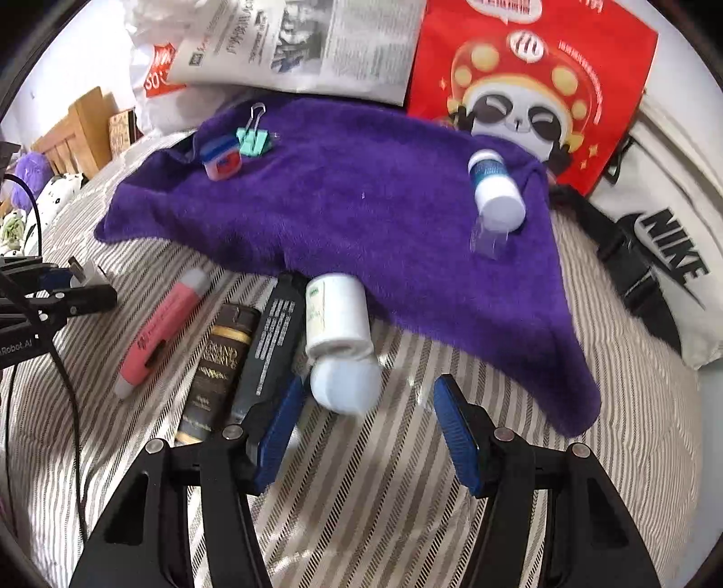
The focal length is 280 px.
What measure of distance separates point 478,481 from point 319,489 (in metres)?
0.070

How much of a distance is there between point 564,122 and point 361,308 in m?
0.273

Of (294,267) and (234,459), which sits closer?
(234,459)

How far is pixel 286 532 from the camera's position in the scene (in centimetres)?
8.6

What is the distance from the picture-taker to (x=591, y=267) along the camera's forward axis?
7.81 inches

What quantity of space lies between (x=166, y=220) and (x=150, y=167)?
0.087m

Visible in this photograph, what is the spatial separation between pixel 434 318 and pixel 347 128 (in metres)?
0.232

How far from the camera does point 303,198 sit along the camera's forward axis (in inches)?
7.45

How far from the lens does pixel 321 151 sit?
23.1 cm

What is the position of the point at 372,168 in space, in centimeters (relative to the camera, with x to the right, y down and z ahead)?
(0.4, -12.0, 21.9)

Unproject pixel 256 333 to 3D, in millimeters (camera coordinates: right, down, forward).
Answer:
(-52, 12, 124)

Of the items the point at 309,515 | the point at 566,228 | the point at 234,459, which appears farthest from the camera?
the point at 566,228

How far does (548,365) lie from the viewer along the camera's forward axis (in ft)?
0.367

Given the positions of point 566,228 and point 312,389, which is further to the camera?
point 566,228

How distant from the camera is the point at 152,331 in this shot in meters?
0.116

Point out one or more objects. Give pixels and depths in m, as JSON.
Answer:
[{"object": "brown tube", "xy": [219, 362], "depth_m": 0.115}, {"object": "pink marker", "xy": [161, 330], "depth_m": 0.118}, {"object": "black tube", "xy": [271, 339], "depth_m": 0.123}]

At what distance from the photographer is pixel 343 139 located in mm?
246

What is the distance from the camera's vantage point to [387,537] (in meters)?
0.088
